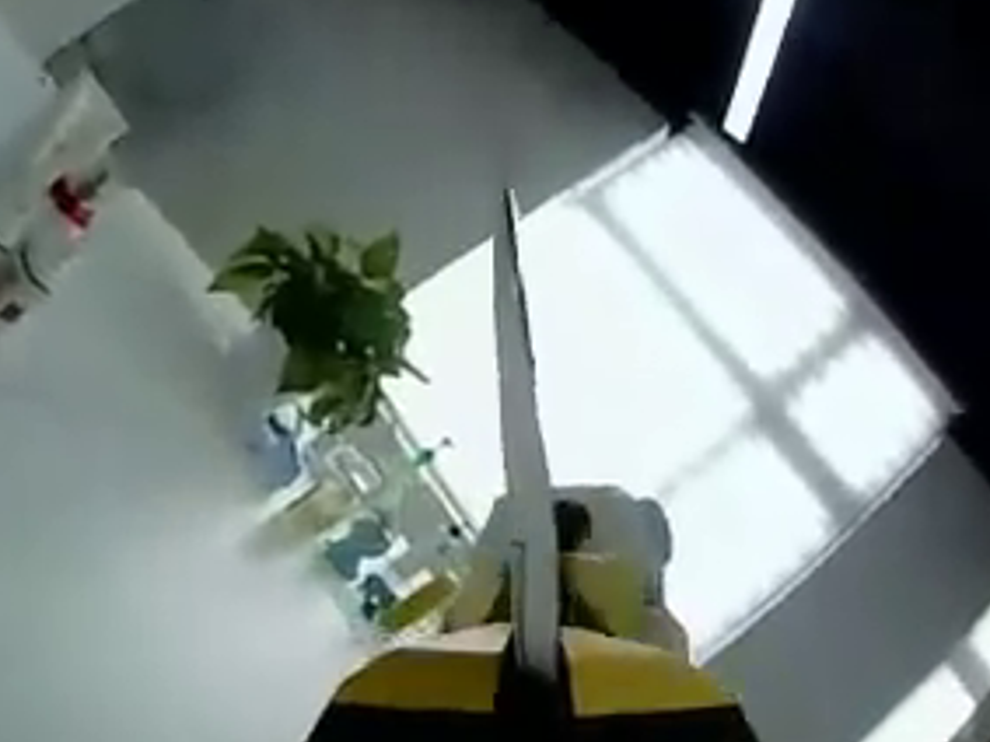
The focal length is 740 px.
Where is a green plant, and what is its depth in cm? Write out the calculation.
Pixel: (327, 288)
Edge pixels: (286, 236), (383, 378)
Apparent size = √((383 - 286)² + (378 - 236)²) = 172 px
Real size ≈ 29.9 cm
Depth = focal length × real size / apparent size = 740 × 29.9 / 172 = 128.6 cm
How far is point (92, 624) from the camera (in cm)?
35.3
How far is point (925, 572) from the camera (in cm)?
237.6
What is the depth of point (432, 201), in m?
2.906
